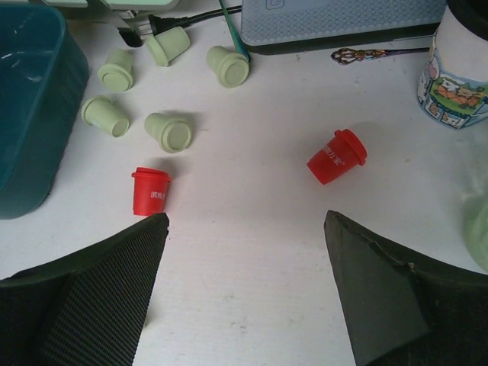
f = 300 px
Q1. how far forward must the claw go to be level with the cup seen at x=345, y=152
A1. Roughly 92 mm ahead of the tips.

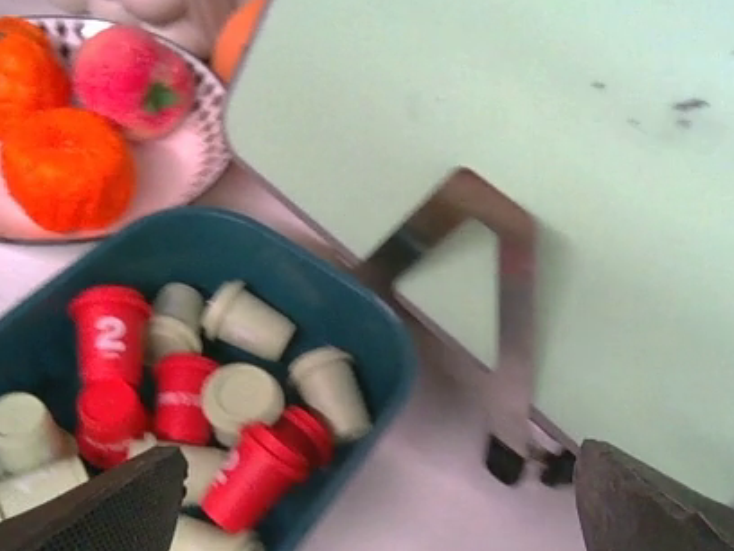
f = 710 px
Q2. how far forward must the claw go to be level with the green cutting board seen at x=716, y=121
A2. Roughly 179 mm ahead of the tips.

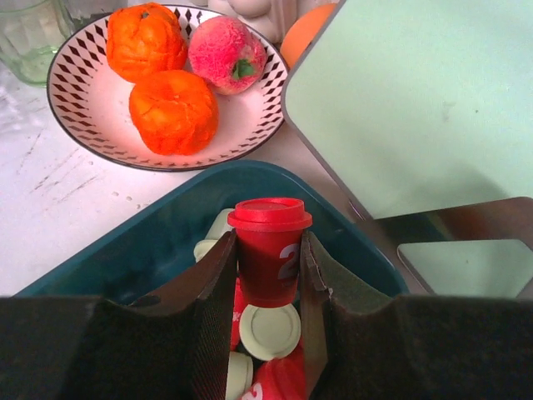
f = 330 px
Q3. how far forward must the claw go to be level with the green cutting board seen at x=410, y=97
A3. Roughly 96 mm ahead of the tips.

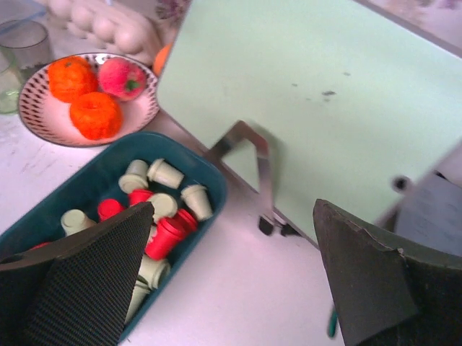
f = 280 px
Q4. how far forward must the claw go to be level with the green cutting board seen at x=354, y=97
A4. Roughly 161 mm ahead of the tips.

